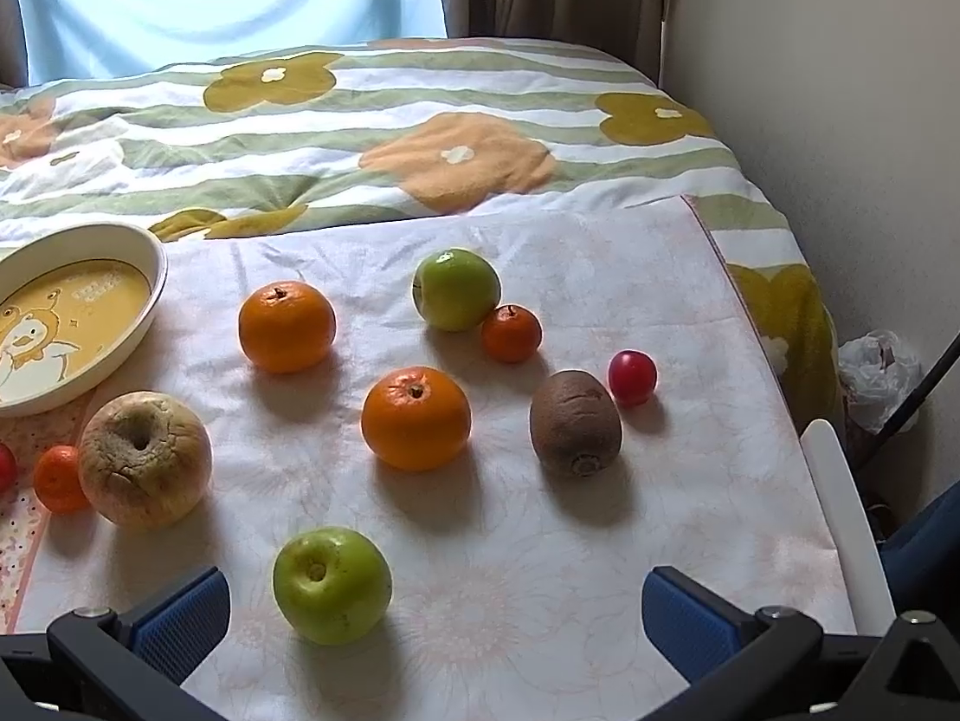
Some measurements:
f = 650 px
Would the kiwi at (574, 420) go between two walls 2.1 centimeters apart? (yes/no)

no

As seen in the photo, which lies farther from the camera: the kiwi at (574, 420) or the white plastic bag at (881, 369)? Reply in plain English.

the white plastic bag

